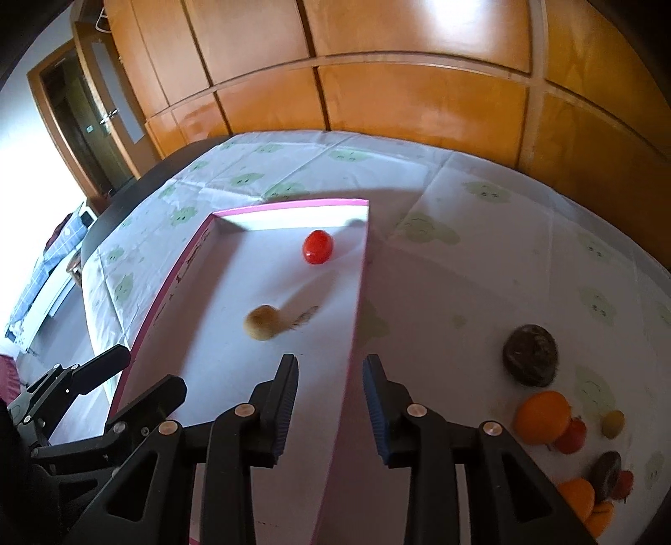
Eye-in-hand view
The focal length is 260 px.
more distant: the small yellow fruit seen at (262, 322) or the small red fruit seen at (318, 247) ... small red fruit
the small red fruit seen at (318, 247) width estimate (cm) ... 2.6
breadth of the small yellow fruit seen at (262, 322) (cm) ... 2.9
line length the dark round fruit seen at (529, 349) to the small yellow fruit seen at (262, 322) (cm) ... 19.5
